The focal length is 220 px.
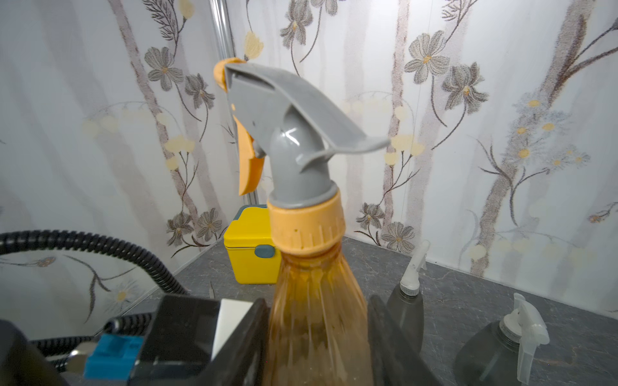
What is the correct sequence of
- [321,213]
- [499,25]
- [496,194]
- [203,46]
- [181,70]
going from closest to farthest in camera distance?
[321,213] → [499,25] → [496,194] → [181,70] → [203,46]

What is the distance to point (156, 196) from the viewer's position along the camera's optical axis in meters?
0.618

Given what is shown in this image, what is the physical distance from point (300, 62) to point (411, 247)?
62.1 cm

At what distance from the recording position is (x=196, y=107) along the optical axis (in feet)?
2.211

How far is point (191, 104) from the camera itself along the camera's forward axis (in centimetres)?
65.8

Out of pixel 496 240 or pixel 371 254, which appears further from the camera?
pixel 371 254

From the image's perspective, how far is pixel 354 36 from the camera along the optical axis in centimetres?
56.0

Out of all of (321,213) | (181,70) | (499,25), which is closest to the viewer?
(321,213)

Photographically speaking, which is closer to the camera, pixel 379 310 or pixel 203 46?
pixel 379 310

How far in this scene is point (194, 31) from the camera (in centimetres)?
63.7

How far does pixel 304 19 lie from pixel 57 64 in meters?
0.550

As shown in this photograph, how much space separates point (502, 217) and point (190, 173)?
2.861ft

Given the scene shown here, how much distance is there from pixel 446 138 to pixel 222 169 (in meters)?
0.706

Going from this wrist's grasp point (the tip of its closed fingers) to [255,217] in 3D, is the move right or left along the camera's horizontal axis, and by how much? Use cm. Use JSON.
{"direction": "left", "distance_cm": 16.4}

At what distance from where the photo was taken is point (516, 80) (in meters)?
0.442

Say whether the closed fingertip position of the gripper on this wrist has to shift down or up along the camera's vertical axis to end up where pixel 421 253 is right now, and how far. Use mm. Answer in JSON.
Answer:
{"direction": "down", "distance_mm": 59}

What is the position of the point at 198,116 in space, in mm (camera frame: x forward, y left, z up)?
(686, 361, 208)

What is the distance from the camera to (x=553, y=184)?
1.528ft

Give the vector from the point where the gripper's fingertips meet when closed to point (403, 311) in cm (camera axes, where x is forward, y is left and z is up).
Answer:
(30.1, -16.2, -15.9)

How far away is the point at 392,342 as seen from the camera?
69 millimetres

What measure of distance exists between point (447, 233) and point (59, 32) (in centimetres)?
97.4

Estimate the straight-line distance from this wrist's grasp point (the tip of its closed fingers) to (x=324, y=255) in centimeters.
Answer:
3.3

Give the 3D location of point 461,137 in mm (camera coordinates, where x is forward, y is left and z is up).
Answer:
(521, -352, 112)

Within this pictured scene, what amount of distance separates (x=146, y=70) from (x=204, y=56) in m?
0.179

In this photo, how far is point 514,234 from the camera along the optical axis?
1.733ft

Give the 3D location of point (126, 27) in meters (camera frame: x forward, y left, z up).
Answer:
(0.508, 0.437, 0.348)

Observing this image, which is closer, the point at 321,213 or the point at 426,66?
the point at 321,213
